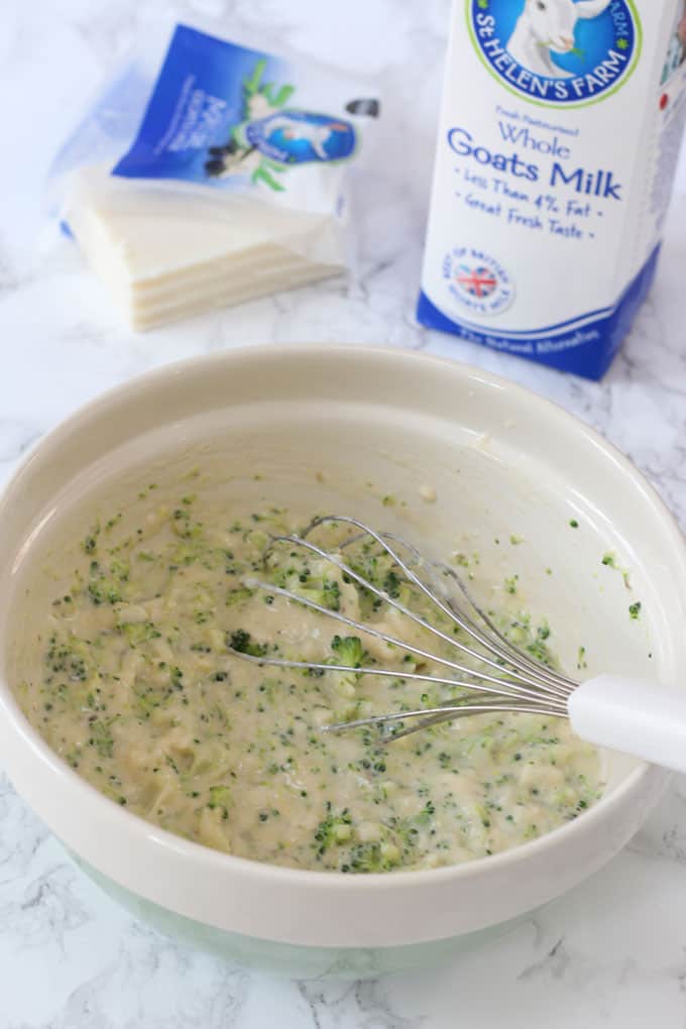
- How far off is the plastic cheese wrapper seen at (212, 176) from whoever took this picture (centimetres)? Digits only.
= 89.9
- the plastic cheese wrapper seen at (212, 176), width
Answer in centimetres. Digits only.
= 11.2
- Please estimate the real-world length of the cheese slice seen at (194, 245), taking its longest visible dimension. Answer in centimetres. Digits only.
= 11.2
- Next, the distance between the plastic cheese wrapper seen at (212, 176) and the cheese slice seen at (194, 245). Answer in centimetres. Digits only.
= 4.1
